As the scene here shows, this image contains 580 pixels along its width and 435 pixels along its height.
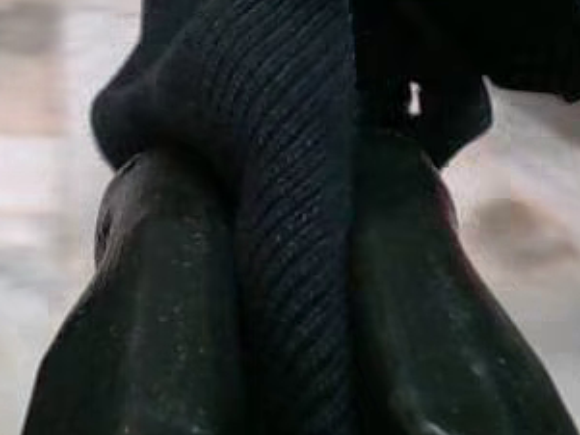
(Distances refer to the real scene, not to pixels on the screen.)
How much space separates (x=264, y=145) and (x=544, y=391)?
28mm

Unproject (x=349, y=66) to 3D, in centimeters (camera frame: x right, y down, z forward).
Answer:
(0.5, -1.4, 7.0)

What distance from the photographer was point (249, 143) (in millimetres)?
67

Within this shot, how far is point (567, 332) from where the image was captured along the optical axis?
92.1 centimetres

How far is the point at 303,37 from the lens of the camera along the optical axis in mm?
68

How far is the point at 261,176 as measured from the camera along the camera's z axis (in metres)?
0.066

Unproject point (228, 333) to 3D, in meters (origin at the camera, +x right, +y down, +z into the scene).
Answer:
(-0.005, 0.009, 0.059)

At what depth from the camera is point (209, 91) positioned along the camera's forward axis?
0.230 feet

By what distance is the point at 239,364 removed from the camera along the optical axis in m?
0.059

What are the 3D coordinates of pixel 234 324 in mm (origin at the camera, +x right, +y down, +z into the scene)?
(-4, 8, 61)

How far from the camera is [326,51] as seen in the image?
0.068m

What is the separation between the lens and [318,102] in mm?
67

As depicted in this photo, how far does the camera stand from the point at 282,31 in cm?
6.8
